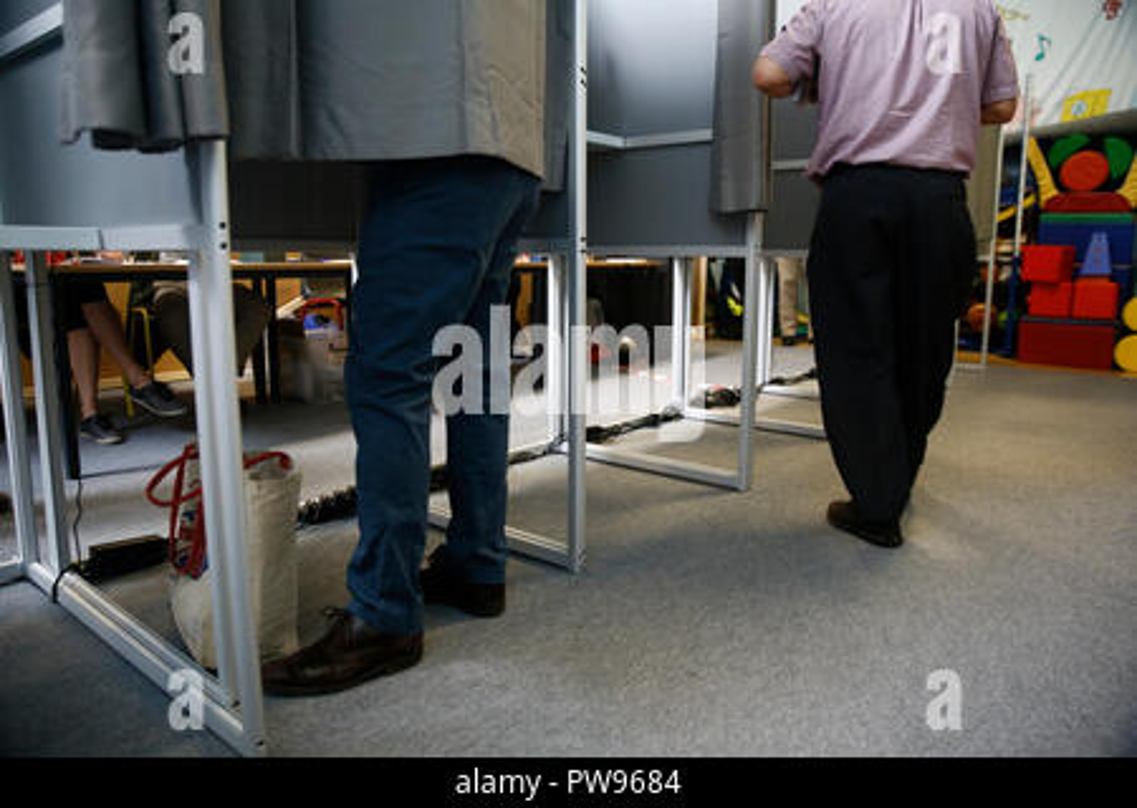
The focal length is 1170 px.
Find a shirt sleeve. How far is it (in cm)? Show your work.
Location: (1001, 69)
Opposite edges: (999, 99), (1001, 18)
Size in the image = sqrt((1001 - 999)^2 + (99 - 18)^2) = 81 px
Physical size: about 19.3 cm
Distance from the camera = focal length * physical size / size in the image = 1170 * 19.3 / 81 = 278.8 cm
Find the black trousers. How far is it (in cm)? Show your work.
Location: (888, 319)
Opposite edges: (872, 518), (898, 167)
Size in the image = sqrt((898 - 872)^2 + (518 - 167)^2) = 352 px
Physical size: about 83.8 cm
Distance from the camera = focal length * physical size / size in the image = 1170 * 83.8 / 352 = 278.5 cm
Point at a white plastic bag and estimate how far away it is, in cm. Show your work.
Location: (258, 554)
Opposite edges: (216, 667), (246, 458)
Size in the image = sqrt((246 - 216)^2 + (667 - 458)^2) = 211 px
Physical size: about 39.3 cm
Distance from the camera = focal length * physical size / size in the image = 1170 * 39.3 / 211 = 217.9 cm
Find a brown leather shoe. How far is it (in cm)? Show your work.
Location: (342, 660)
Opposite edges: (264, 680), (420, 637)
Size in the image = sqrt((420 - 264)^2 + (680 - 637)^2) = 162 px
Physical size: about 29.4 cm
Distance from the camera = focal length * physical size / size in the image = 1170 * 29.4 / 162 = 212.3 cm
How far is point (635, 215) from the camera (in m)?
3.35
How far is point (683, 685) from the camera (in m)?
2.15
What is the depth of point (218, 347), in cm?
183.3
